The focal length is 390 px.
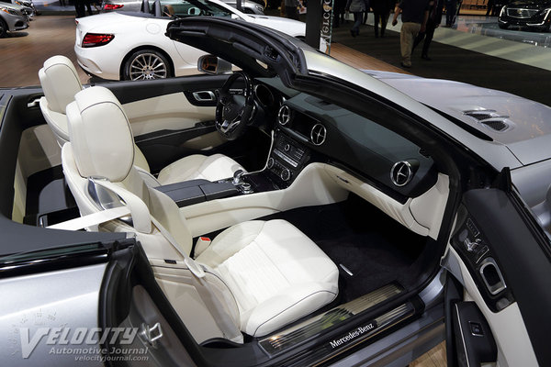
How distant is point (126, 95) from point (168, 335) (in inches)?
81.3

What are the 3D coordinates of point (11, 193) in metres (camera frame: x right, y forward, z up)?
(-1.00, 1.46, -0.04)

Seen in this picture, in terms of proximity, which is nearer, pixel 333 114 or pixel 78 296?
pixel 78 296

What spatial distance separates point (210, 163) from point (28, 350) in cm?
185

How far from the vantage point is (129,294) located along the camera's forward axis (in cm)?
82

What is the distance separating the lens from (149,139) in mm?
2764

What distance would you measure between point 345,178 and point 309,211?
0.43 meters

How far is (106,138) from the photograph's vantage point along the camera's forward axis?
1087 millimetres

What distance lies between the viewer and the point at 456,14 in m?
8.69

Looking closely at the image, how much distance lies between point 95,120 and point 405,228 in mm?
1704

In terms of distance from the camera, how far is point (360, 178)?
190cm

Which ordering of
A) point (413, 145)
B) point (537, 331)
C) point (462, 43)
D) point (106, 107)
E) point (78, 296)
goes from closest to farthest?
point (78, 296), point (537, 331), point (106, 107), point (413, 145), point (462, 43)

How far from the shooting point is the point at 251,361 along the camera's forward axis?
131 cm

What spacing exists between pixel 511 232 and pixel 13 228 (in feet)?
4.12

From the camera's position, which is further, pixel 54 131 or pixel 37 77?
pixel 37 77

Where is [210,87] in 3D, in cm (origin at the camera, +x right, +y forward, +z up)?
(-48, 288, 72)

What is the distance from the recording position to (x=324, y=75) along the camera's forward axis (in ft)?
3.87

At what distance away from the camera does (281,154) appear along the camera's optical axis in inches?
93.7

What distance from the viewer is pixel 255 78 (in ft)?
8.08

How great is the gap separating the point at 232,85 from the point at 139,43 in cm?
261

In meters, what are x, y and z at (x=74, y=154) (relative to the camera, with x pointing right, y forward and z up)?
(-0.58, 1.12, 0.08)

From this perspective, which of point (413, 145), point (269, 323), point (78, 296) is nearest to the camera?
point (78, 296)

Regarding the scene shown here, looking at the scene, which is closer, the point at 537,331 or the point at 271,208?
the point at 537,331
